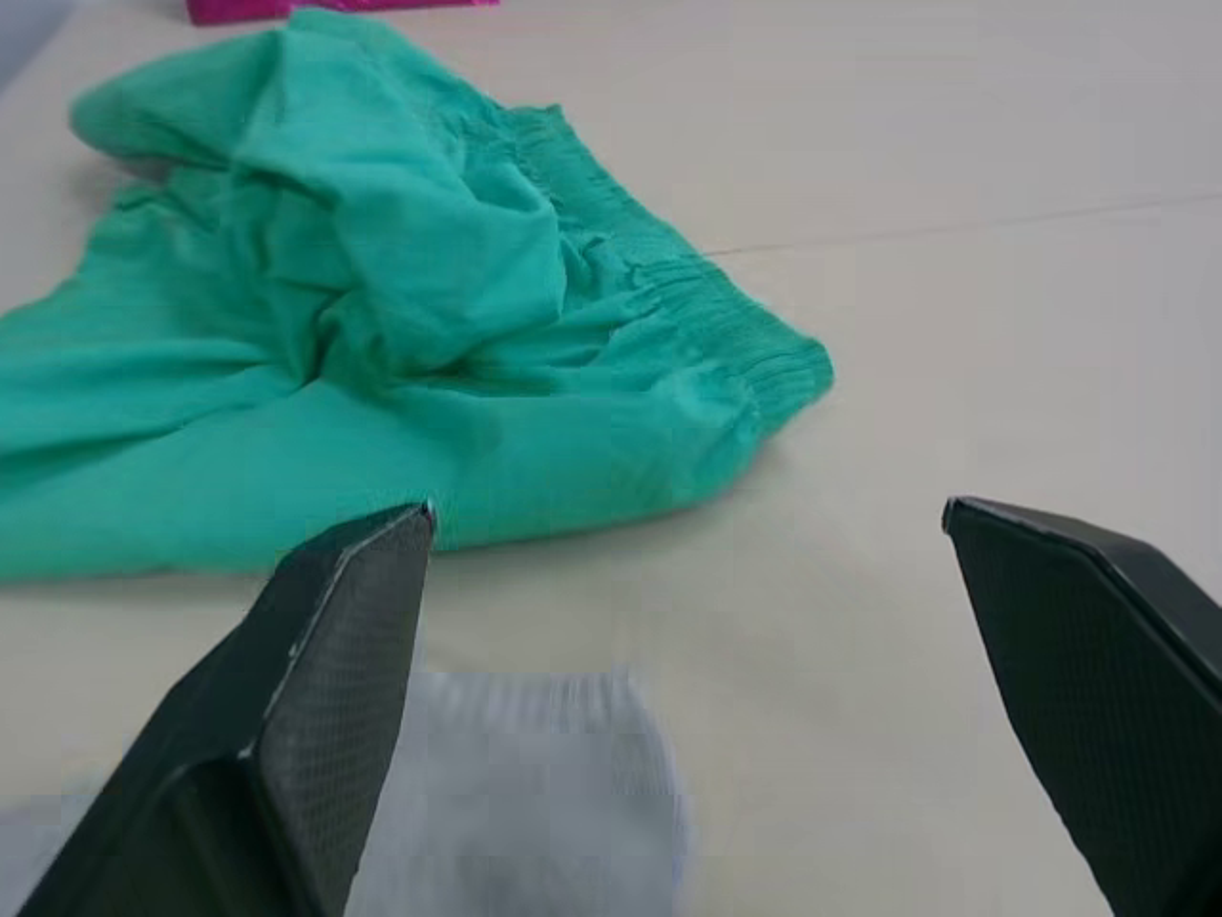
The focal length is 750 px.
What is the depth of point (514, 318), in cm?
23.6
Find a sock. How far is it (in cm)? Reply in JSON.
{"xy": [518, 805], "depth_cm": 15.0}
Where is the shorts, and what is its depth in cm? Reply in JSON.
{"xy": [384, 325], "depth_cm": 23.0}
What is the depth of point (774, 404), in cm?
21.8
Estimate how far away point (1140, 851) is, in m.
0.07
